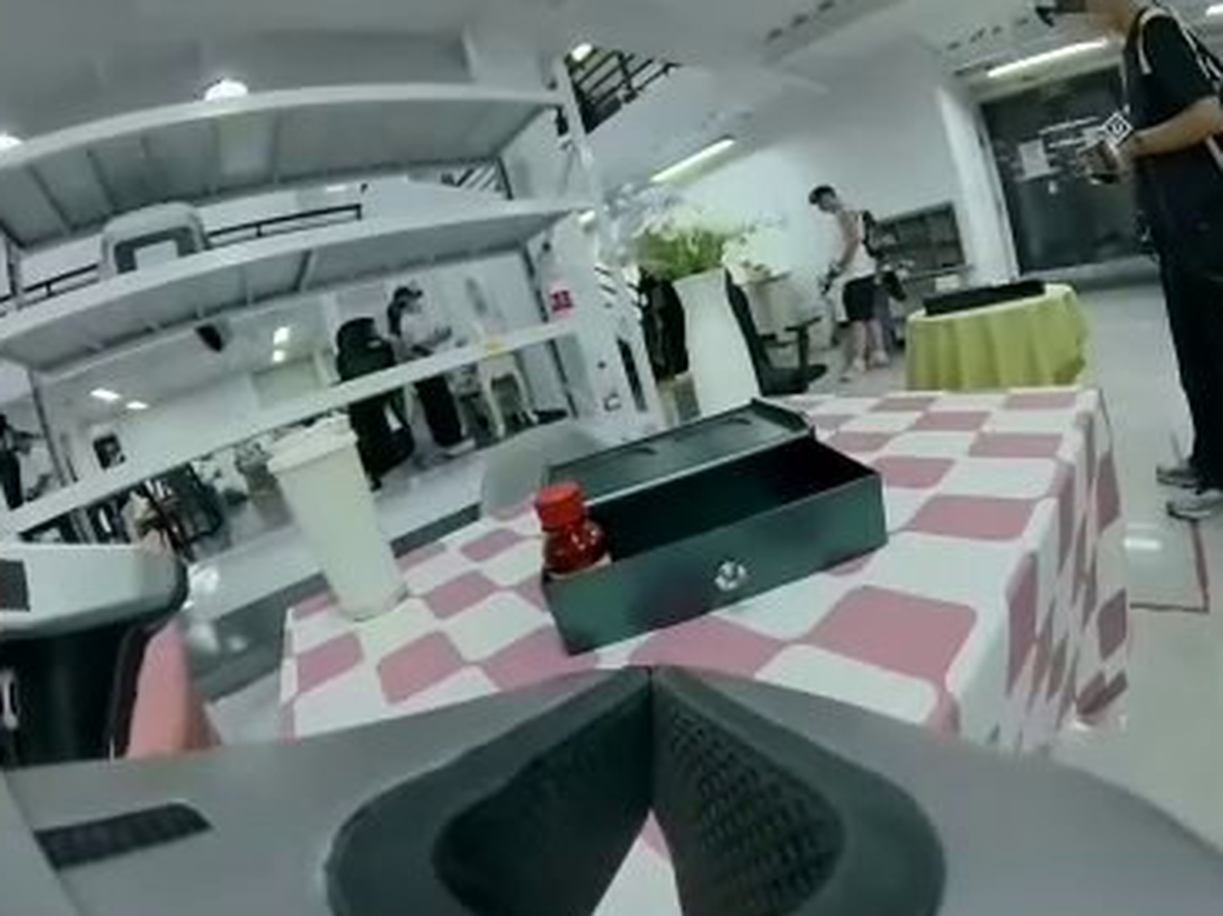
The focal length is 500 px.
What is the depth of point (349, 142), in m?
1.499
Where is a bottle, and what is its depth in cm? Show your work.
Position in the image: (566, 536)
Edge pixels: (559, 482), (577, 570)
Size in the image = √((577 - 559)² + (570 - 482)²) = 90 px
Physical size ≈ 6.2 cm
Distance = focal length × physical size / size in the image = 500 × 6.2 / 90 = 34.4 cm
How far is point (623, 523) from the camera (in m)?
0.421
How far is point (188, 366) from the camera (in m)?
4.674
